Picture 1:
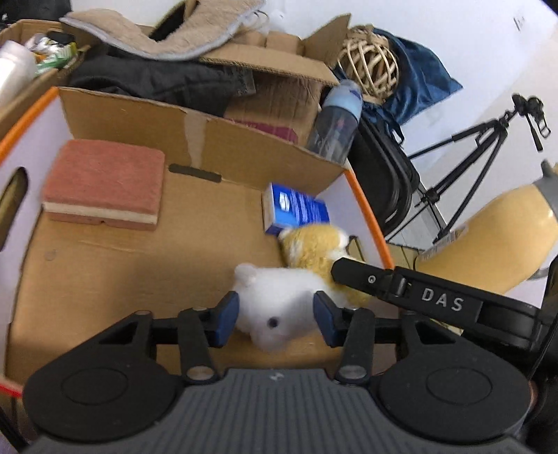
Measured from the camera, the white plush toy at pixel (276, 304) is 0.158m away.
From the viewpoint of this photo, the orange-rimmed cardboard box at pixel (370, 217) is 0.257m away.
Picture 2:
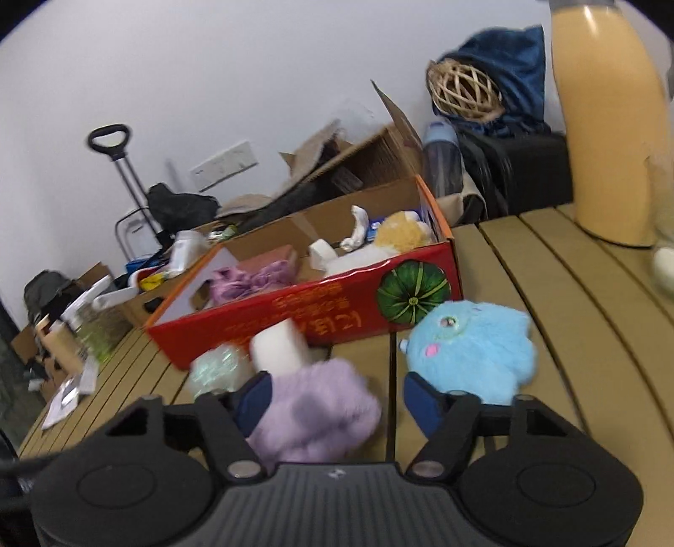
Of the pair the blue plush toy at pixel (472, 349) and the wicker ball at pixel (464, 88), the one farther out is the wicker ball.
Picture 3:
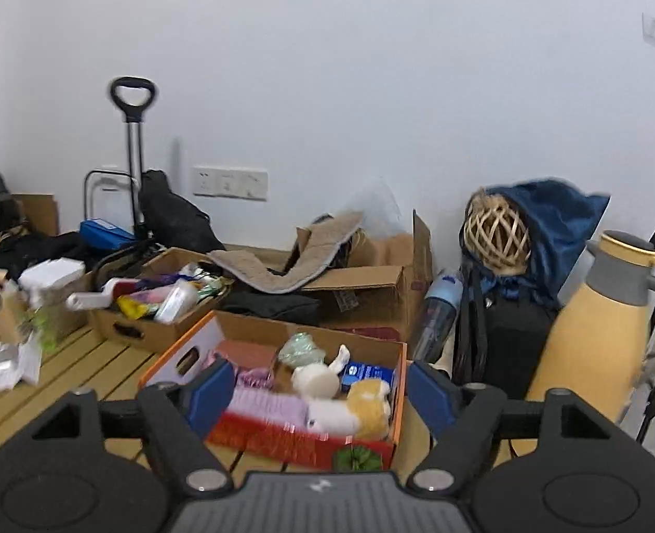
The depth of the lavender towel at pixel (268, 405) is 0.447m.
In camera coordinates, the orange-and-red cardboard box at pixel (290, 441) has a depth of 0.407m.
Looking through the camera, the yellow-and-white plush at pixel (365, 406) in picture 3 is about 0.462m away.
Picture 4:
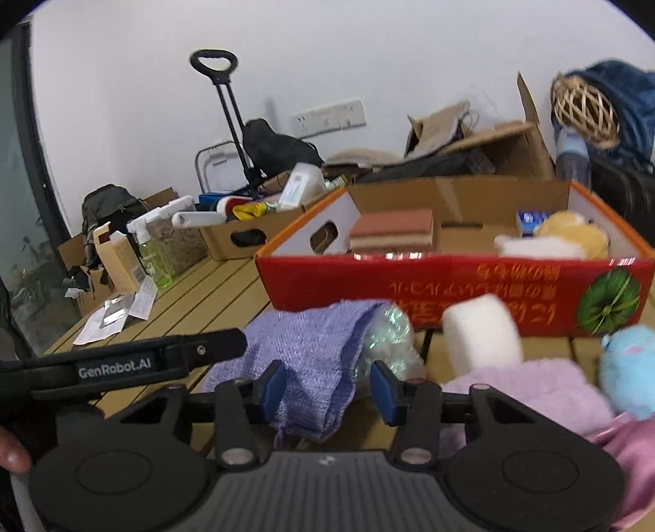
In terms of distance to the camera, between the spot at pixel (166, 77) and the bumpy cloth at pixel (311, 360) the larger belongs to the spot at pixel (166, 77).
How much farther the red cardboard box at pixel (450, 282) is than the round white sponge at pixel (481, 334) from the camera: 0.048m.
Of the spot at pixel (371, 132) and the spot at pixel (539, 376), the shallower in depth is the spot at pixel (539, 376).
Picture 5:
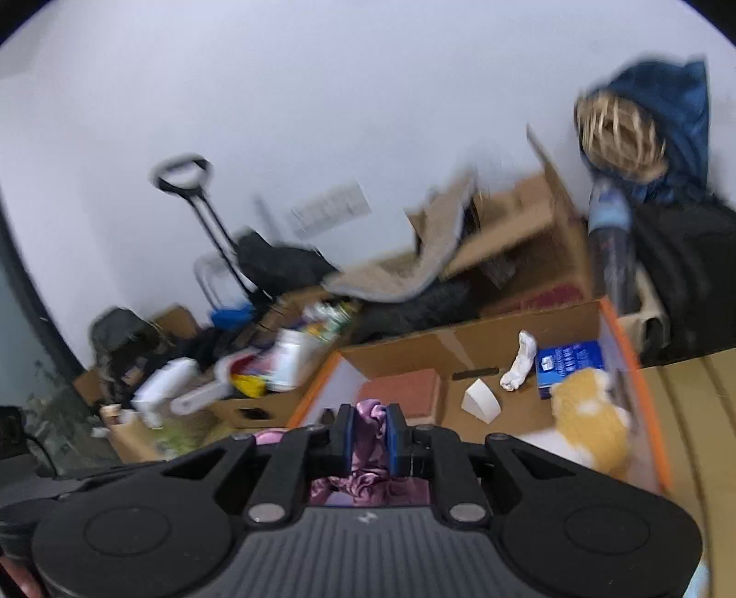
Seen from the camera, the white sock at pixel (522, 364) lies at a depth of 0.337m.
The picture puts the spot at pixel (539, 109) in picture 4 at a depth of 0.585m.
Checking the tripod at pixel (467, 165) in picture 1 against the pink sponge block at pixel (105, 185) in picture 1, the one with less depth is the pink sponge block.
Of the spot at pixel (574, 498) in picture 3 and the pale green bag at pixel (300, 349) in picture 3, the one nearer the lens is the spot at pixel (574, 498) in picture 3.
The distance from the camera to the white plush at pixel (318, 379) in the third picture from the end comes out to 0.517m.
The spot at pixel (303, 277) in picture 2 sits 0.418m from the camera.
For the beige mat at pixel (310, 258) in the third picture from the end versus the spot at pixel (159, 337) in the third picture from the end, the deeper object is the beige mat at pixel (310, 258) in the third picture from the end.
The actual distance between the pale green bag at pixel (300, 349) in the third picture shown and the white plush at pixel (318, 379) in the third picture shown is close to 0.074m.
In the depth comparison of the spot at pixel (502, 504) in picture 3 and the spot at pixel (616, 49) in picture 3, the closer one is the spot at pixel (502, 504) in picture 3.
